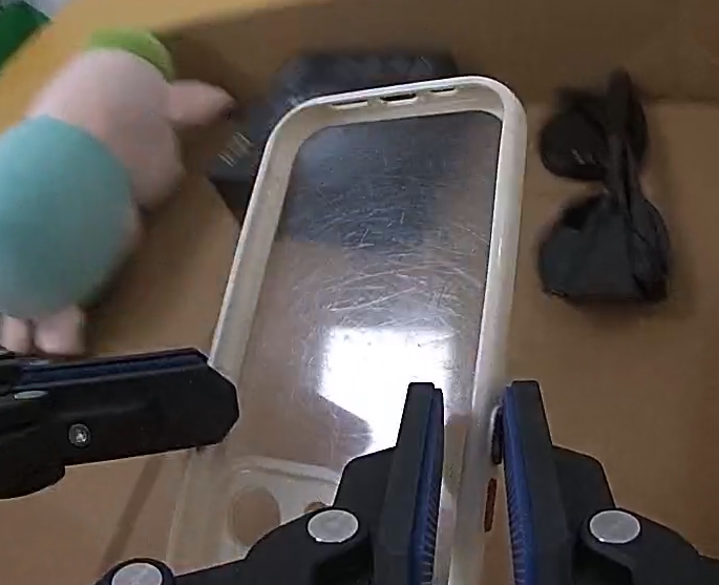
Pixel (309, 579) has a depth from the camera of 7 cm.
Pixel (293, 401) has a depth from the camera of 16 cm.
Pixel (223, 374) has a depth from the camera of 16 cm.
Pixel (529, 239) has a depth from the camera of 26 cm.
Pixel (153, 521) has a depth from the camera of 25 cm.
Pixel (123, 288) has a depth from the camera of 35 cm.
